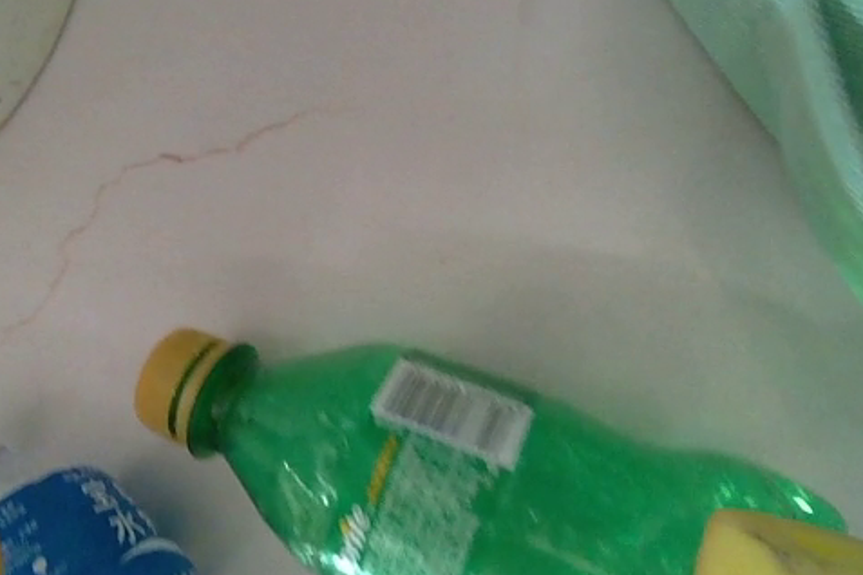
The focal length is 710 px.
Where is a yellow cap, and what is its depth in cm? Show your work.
Location: (174, 373)
Endpoints: (153, 429), (199, 331)
Span in pixels = √((199 − 153)² + (429 − 331)²) = 108 px
Actual span ≈ 2.8 cm
Distance = focal length × actual span / span in pixels = 710 × 2.8 / 108 = 18.4 cm
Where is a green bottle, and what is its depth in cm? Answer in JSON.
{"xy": [447, 496], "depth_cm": 14.1}
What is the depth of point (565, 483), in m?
0.142
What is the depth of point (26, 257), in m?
0.234
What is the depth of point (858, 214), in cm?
12.8
